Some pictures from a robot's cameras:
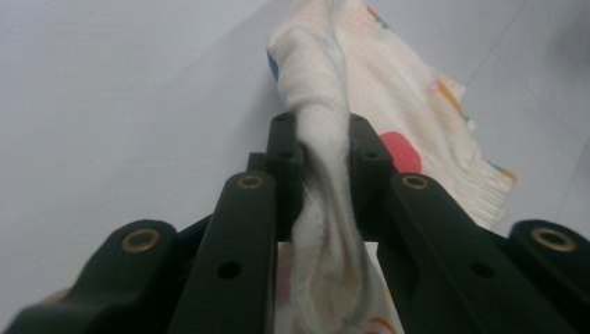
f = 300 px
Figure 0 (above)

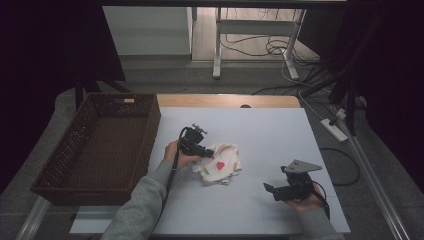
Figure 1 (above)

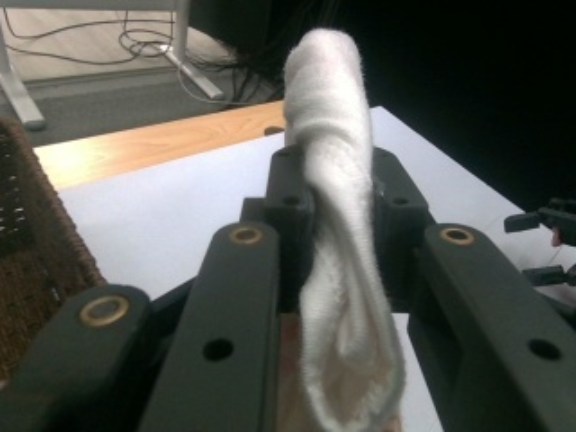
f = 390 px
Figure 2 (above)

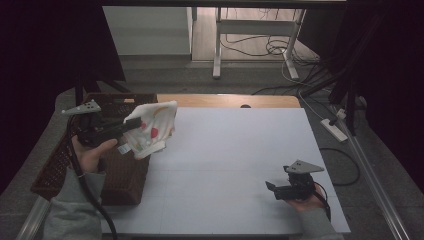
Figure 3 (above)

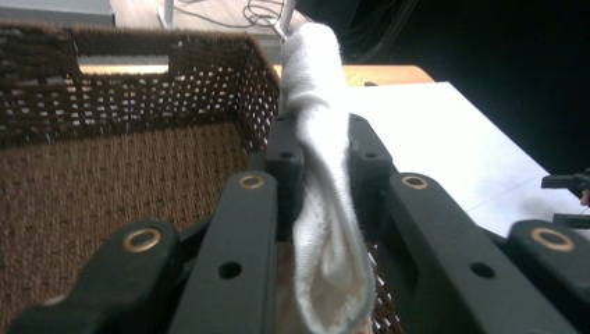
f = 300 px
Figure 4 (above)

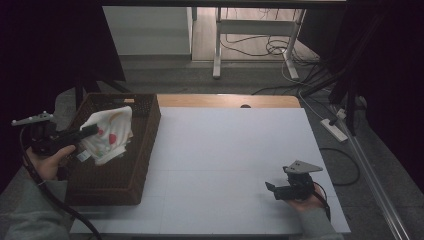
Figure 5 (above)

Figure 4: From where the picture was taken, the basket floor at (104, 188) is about 0.292 m away.
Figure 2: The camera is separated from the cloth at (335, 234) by 0.093 m.
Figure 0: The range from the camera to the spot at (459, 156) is 0.139 m.
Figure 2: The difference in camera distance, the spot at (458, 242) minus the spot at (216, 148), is -0.479 m.
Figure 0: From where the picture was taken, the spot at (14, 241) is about 0.102 m away.
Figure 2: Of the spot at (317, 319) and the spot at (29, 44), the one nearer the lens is the spot at (317, 319).
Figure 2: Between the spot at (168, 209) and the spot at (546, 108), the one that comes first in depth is the spot at (168, 209).
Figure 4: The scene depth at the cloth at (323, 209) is 0.092 m.
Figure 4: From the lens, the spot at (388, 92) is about 0.632 m away.
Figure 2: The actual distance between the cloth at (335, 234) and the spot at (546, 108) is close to 1.161 m.
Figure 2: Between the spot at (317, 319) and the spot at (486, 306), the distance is 0.038 m.
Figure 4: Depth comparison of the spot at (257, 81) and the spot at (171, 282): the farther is the spot at (257, 81).
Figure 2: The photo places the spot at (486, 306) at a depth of 0.059 m.
